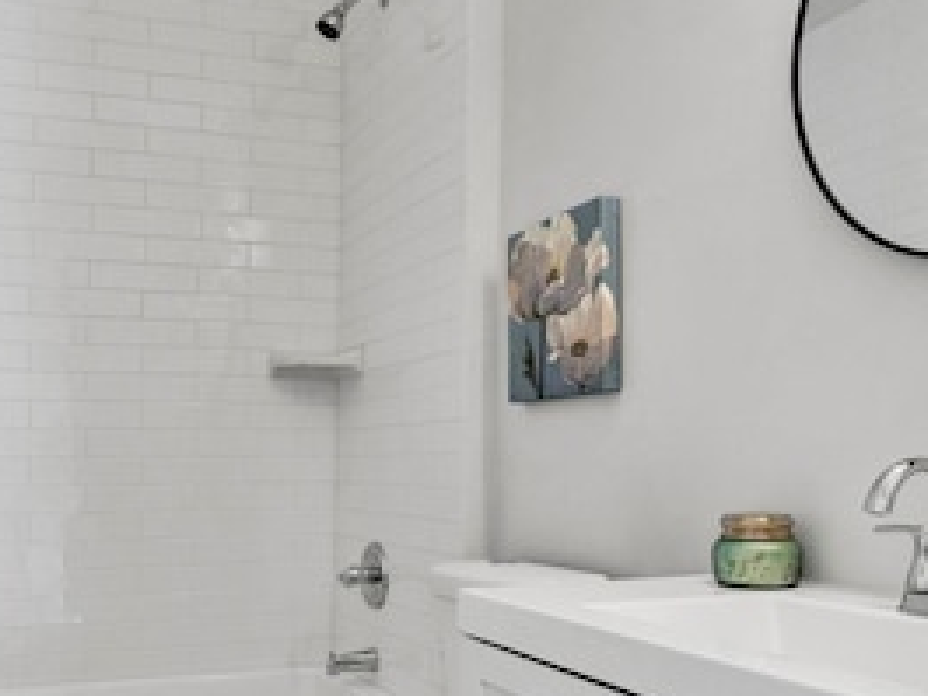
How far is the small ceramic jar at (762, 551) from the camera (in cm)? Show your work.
Edges: (711, 551), (802, 551)
True size ≈ 13.2 cm
Apparent size = 802 - 711 = 91 px
Focal length ≈ 1030 px
Depth = focal length × true size / apparent size = 1030 × 13.2 / 91 = 149.4 cm
